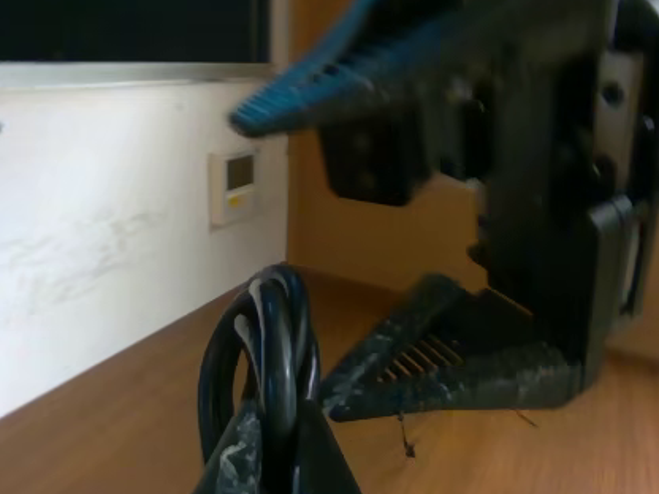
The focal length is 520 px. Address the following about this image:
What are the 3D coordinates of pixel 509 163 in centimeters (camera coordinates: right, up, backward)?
(5.6, 2.6, -16.6)

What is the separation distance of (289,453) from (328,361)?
68.1cm

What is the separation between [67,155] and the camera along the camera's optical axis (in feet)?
1.916

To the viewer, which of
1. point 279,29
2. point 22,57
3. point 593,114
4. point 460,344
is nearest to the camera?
point 593,114

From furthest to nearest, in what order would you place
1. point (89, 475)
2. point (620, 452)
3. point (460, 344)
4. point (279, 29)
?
point (279, 29), point (620, 452), point (89, 475), point (460, 344)

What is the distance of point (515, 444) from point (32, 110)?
25.96 inches

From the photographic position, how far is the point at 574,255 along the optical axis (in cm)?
15.5

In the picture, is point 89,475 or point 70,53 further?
point 70,53

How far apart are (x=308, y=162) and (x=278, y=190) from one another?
0.267 ft

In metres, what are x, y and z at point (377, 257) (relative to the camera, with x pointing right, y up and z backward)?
(0.090, -0.019, -0.994)

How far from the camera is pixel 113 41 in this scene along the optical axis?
660 mm

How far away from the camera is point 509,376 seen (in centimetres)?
16.6

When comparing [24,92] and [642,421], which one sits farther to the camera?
[642,421]

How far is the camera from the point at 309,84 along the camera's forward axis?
0.115 meters

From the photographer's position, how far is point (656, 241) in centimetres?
76.2

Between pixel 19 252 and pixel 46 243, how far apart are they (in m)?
0.034

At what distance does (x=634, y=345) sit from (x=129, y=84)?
2.717ft

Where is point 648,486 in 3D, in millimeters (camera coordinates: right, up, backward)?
(330, -249, -557)

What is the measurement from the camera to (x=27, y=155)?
1.773ft

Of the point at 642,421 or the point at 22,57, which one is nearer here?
the point at 22,57

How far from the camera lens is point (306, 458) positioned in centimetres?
7.0

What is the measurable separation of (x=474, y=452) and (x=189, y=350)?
0.407 m

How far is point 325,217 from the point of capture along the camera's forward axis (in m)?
1.027
